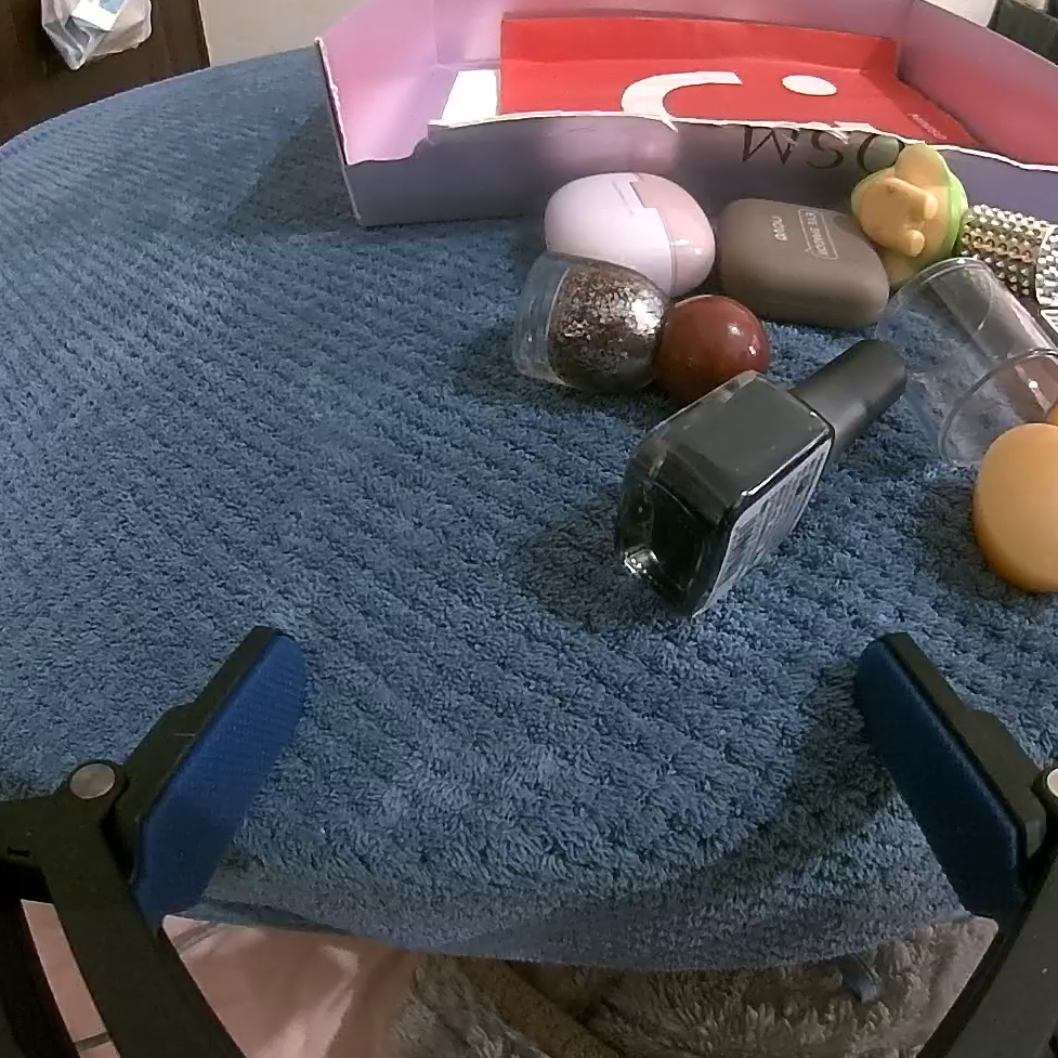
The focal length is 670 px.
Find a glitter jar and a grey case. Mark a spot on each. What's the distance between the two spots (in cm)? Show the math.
Glitter jar: at (595, 323), depth ≈ 14.4 cm
Grey case: at (800, 263), depth ≈ 16.9 cm
Offset in the image plane ≈ 6.1 cm
Depth offset = 16.9 - 14.4 = 2.5 cm
Distance = sqrt(offset in the image plane^2 + depth offset^2) = sqrt(6.1^2 + 2.5^2) = 6.6 cm
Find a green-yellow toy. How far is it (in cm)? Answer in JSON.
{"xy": [909, 198], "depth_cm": 16.8}
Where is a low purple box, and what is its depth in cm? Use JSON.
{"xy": [410, 193], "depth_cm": 20.1}
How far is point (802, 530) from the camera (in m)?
0.131
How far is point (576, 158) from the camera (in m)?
0.193
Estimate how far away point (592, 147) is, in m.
0.189
